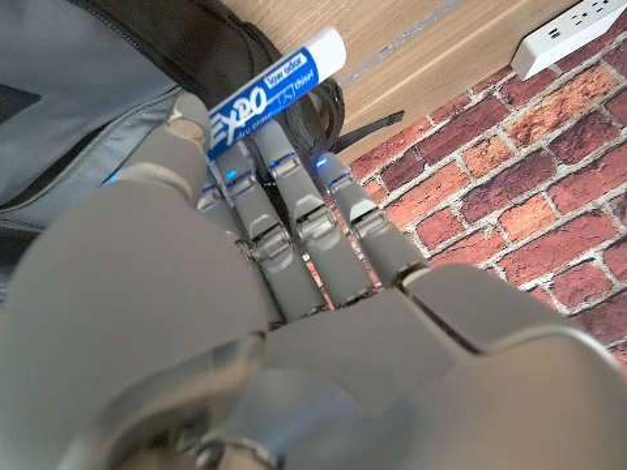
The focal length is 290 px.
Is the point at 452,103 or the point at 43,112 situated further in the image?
the point at 452,103

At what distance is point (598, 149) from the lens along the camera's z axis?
1.905 ft

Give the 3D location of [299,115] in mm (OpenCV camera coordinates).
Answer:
(-14, -102, 273)

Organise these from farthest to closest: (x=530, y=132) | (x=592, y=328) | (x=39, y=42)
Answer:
(x=530, y=132) > (x=592, y=328) > (x=39, y=42)

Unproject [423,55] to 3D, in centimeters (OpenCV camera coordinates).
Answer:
(17.3, -26.2, 48.3)

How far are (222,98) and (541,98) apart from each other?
0.681 meters

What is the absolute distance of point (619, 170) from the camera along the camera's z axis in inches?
22.31

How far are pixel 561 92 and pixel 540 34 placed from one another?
0.392 ft

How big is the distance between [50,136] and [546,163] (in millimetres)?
778

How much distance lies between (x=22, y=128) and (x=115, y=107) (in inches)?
2.82

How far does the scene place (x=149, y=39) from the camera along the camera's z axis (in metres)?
0.156

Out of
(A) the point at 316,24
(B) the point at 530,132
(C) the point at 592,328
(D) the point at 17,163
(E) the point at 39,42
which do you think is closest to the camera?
(E) the point at 39,42

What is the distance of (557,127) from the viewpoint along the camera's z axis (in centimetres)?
60.5

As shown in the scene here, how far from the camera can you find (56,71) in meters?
0.191

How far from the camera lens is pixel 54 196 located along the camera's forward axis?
11.61 inches

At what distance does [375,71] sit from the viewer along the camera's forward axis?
1.524ft

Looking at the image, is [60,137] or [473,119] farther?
[473,119]

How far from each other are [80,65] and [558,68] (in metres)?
0.787

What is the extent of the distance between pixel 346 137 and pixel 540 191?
390mm

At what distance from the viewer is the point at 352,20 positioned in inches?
14.30

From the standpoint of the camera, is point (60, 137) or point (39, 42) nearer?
point (39, 42)

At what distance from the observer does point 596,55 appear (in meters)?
0.596

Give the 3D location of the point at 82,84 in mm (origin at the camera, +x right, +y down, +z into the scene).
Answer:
(-178, -107, 213)
